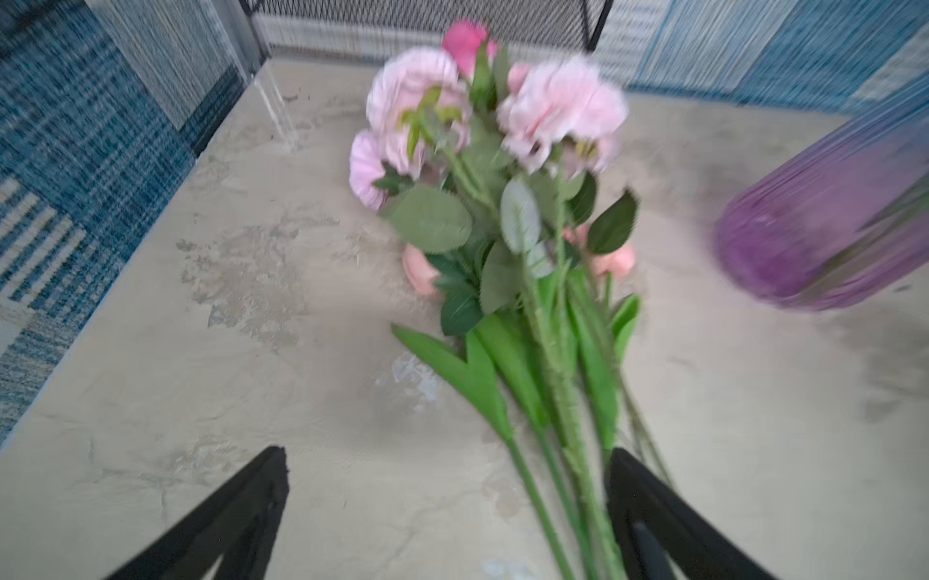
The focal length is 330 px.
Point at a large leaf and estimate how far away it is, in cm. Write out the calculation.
Pixel: (430, 218)
Endpoints: (406, 190), (455, 247)
Span in the image = √((455 − 406)² + (247 − 190)²) = 75 px
Actual span ≈ 4.9 cm
Depth = focal length × actual span / span in the image = 330 × 4.9 / 75 = 21.6 cm
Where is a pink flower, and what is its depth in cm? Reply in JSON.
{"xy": [466, 35], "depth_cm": 22.0}
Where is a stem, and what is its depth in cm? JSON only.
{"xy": [511, 443], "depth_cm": 20.4}
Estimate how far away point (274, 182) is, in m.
0.307
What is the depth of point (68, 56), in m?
0.259
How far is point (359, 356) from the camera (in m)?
0.233
